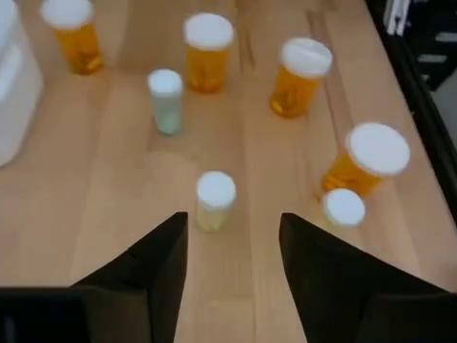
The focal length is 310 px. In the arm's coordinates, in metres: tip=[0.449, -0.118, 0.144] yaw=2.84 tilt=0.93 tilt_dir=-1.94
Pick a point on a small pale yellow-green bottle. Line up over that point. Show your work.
Small pale yellow-green bottle: at (215, 200)
Where the gripper would land: (205, 307)
Error right in the image ≈ 0.002 m
Error up in the image ≈ 0.055 m
Image right, in the arm's axes = (cos(yaw), sin(yaw)) = (cos(2.84), sin(2.84)) = (-0.955, 0.297)
Image up, in the arm's axes = (-sin(yaw), cos(yaw)) = (-0.297, -0.955)
Move = error right × image right + error up × image up = 0.002 × (-0.955, 0.297) + 0.055 × (-0.297, -0.955) = (-0.018, -0.052) m
New position = tip + move = (0.449, -0.118) + (-0.018, -0.052) = (0.431, -0.170) m
Distance to move = √((-0.018)² + (-0.052)²) = 0.055 m
Lined up before moving (within 0.02 m)? 0.055 ≥ 0.02, so no
